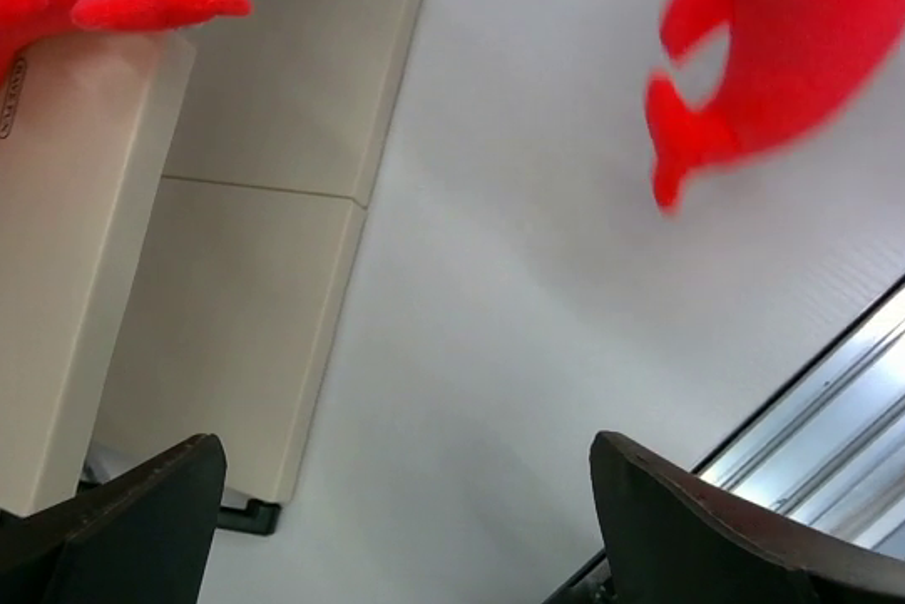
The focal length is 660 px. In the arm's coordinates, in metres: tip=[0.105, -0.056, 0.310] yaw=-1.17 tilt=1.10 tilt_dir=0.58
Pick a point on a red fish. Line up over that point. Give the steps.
Red fish: pixel (813, 27)
Spot straight below the gripper: (568, 480)
Gap right in the picture ≈ 0.121 m
Gap up in the picture ≈ 0.160 m
Picture right, in the arm's axes = (cos(yaw), sin(yaw)) = (cos(-1.17), sin(-1.17)) = (0.390, -0.921)
Picture up, in the arm's axes = (-sin(yaw), cos(yaw)) = (0.921, 0.390)
Move = gap right × picture right + gap up × picture up = 0.121 × (0.390, -0.921) + 0.160 × (0.921, 0.390) = (0.195, -0.049) m
New position = tip + move = (0.105, -0.056) + (0.195, -0.049) = (0.300, -0.105) m
Distance to move = √(0.195² + (-0.049)²) = 0.201 m
Lined up before moving (within 0.02 m)? 0.201 ≥ 0.02, so no
